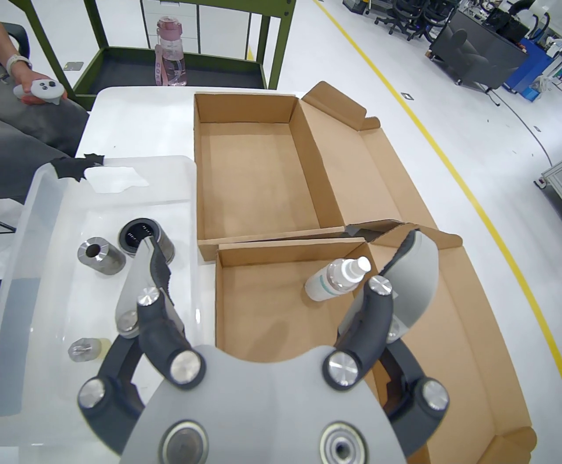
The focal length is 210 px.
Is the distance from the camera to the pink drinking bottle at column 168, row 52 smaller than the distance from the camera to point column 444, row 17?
yes
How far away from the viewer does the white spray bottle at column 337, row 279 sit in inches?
9.1
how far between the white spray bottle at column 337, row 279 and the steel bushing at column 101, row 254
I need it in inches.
11.4
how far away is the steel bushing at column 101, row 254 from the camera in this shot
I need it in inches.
10.1
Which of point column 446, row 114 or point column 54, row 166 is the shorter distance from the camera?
point column 54, row 166
